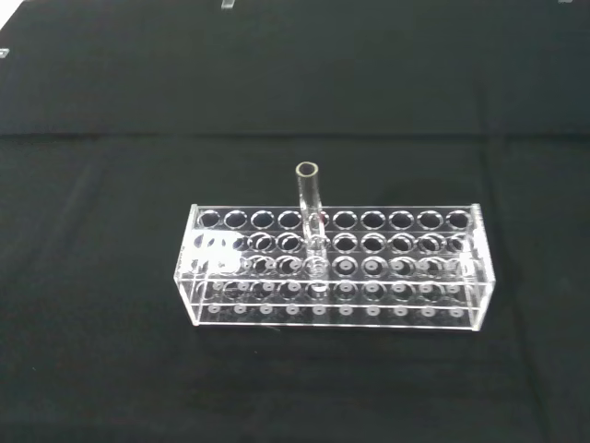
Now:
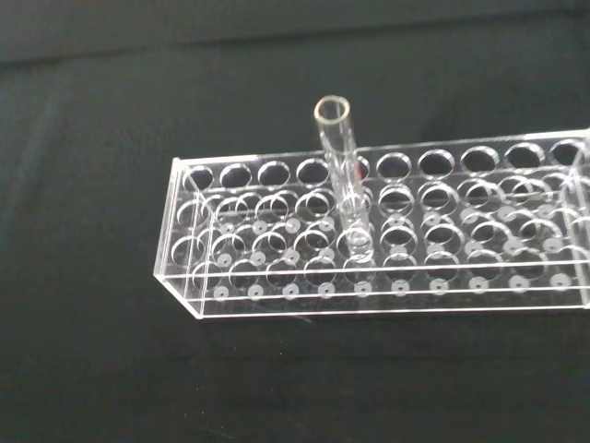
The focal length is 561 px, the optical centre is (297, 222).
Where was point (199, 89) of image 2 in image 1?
[208, 165]
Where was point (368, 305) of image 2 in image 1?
[322, 320]
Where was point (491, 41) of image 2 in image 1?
[422, 150]
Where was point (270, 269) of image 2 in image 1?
[254, 285]
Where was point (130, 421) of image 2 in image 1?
[138, 393]
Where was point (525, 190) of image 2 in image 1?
[433, 243]
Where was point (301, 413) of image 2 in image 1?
[268, 392]
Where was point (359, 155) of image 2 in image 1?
[322, 210]
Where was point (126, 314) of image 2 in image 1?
[140, 318]
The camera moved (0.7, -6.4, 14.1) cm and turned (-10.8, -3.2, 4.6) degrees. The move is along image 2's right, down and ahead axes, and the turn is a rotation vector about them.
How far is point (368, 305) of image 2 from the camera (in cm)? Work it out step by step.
Match in image 1: (322, 320)
Lens distortion: small
Corrected for the turn = (322, 320) rotated by (10.8, 3.2, -4.6) degrees = (356, 210)
Parallax in y = 210 - 305 = -95 px
Pixels from centre = 210 - 222 = -12 px
Depth = (focal length · move down - pixels from centre · move ahead) / parallax = (561 · (-6.4) - (-12) · 14.1) / (-95) = (-3590.4 - (-169.2)) / (-95) = -3421.2 / (-95) = 36.0 cm
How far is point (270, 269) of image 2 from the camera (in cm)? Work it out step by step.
Match in image 1: (254, 285)
Lens distortion: small
Corrected for the turn = (254, 285) rotated by (10.8, 3.2, -4.6) degrees = (286, 181)
Parallax in y = 181 - 269 = -88 px
Pixels from centre = 181 - 222 = -41 px
Depth = (focal length · move down - pixels from centre · move ahead) / parallax = (561 · (-6.4) - (-41) · 14.1) / (-88) = (-3590.4 - (-578.1)) / (-88) = -3012.3 / (-88) = 34.2 cm
